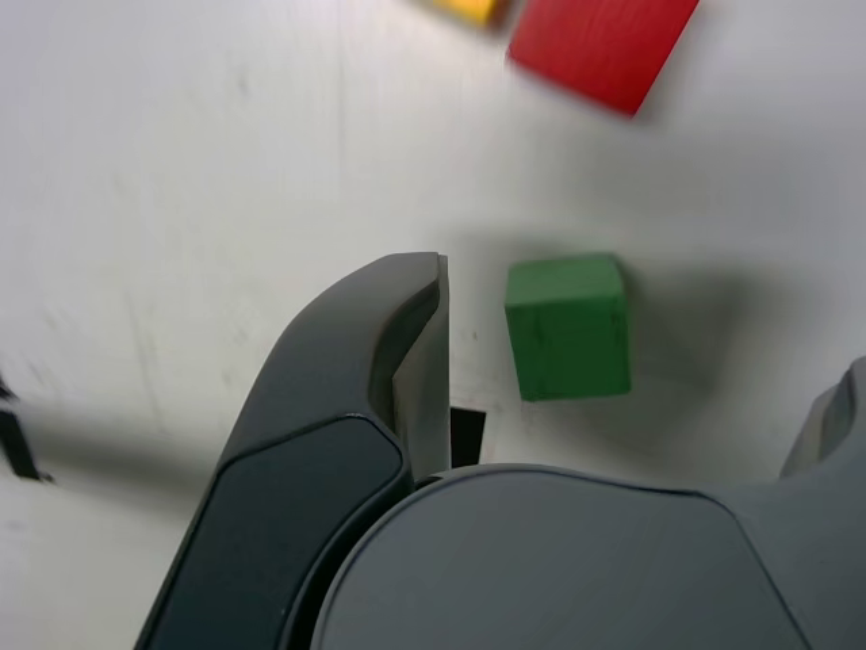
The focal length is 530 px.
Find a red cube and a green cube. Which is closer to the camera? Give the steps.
Red cube: pixel (605, 44), depth ~ 13.7 cm
Green cube: pixel (571, 328), depth ~ 16.6 cm
Compare the depths: 13.7 < 16.6
Closer to the camera: red cube
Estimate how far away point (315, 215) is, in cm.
21.5
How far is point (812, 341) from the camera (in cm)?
19.9
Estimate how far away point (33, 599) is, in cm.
40.9
